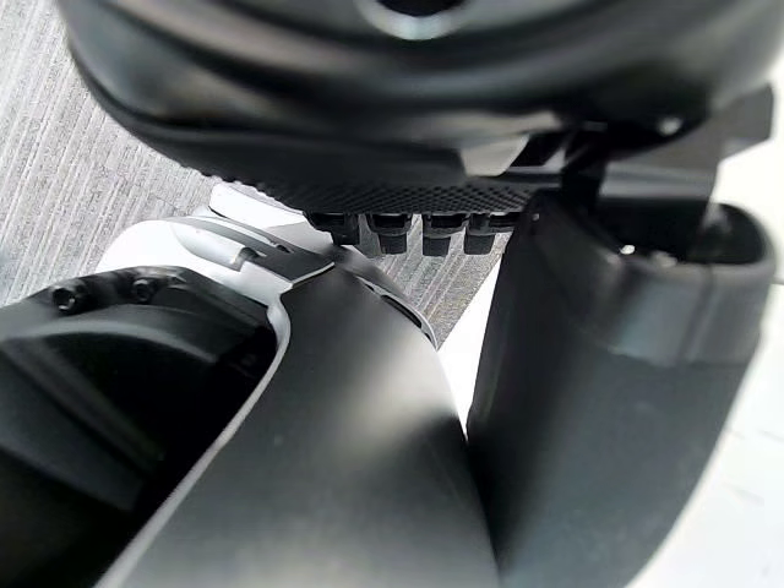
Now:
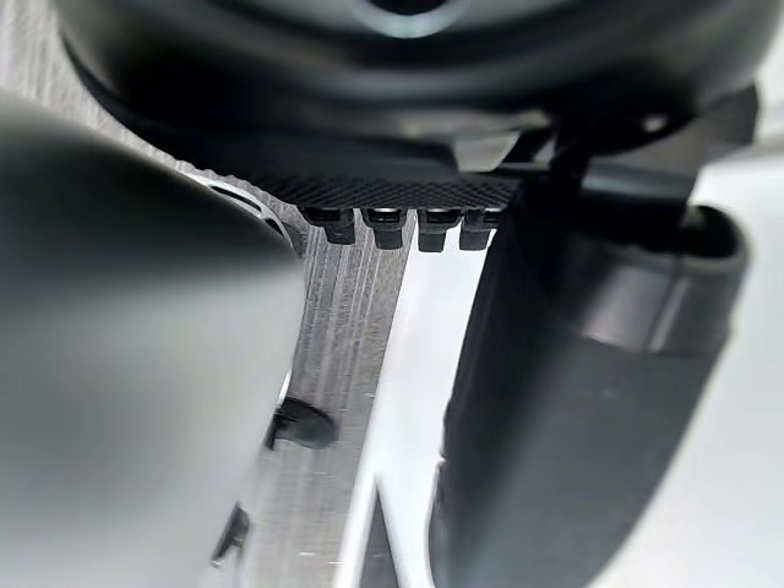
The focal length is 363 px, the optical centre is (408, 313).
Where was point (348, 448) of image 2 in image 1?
hidden
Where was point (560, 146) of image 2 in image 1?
on the gripper
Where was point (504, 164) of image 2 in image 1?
on the gripper
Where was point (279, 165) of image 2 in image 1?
on the gripper
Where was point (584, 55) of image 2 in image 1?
on the gripper
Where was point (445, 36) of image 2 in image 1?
on the gripper
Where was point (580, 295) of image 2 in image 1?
on the gripper
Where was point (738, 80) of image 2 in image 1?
on the gripper
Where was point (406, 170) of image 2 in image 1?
on the gripper
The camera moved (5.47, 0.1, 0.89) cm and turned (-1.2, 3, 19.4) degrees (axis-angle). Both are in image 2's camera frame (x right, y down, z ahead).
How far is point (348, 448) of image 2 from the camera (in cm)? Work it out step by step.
In image 1: hidden, so can't triangulate
Depth ~ 68.5 cm
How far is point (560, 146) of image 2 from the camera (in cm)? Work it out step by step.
In image 1: it moves with the camera, so can't triangulate
Depth ~ 5.0 cm
